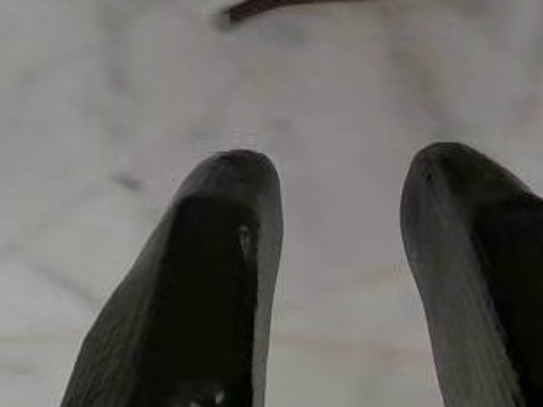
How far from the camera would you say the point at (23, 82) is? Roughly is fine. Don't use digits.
eighty-five centimetres

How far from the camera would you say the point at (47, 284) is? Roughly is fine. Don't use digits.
eighty centimetres

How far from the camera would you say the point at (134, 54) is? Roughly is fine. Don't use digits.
eighty-five centimetres

